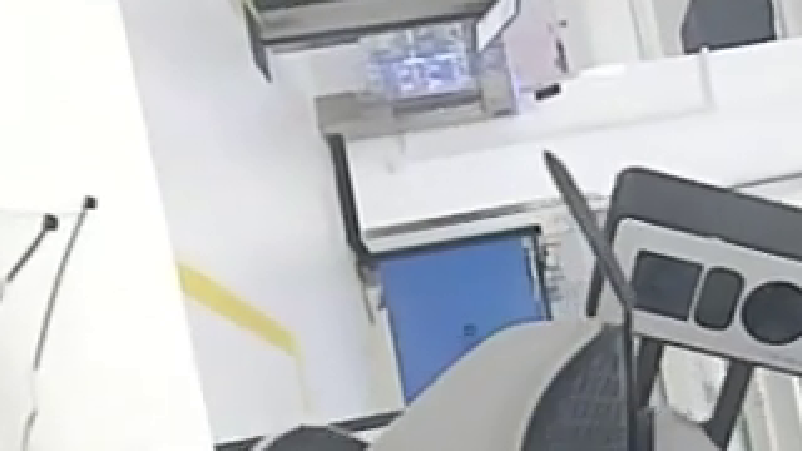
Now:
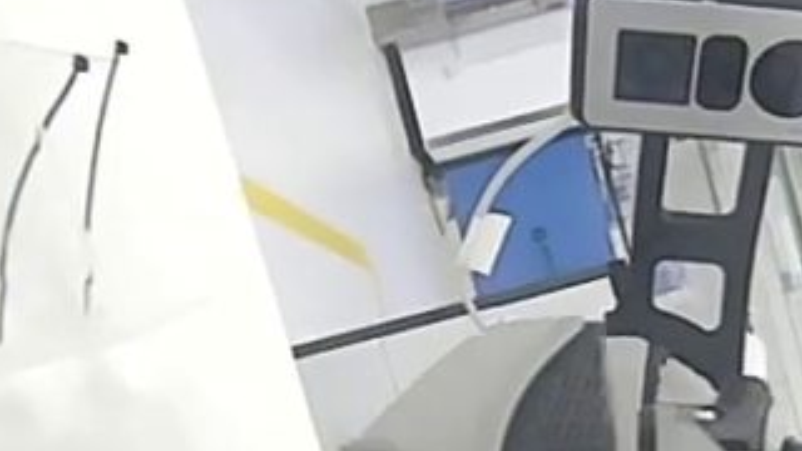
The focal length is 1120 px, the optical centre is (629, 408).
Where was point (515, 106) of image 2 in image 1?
[454, 204]
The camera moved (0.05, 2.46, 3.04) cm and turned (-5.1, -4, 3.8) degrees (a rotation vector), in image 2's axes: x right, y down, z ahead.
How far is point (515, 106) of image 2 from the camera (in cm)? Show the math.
In image 1: (454, 204)
Lens distortion: small
Corrected for the turn = (454, 204) rotated by (5.1, 4, -3.8) degrees = (514, 111)
Parallax in y = 111 - 106 = 5 px, too small to triangulate
Depth by eye ≈ 441.4 cm
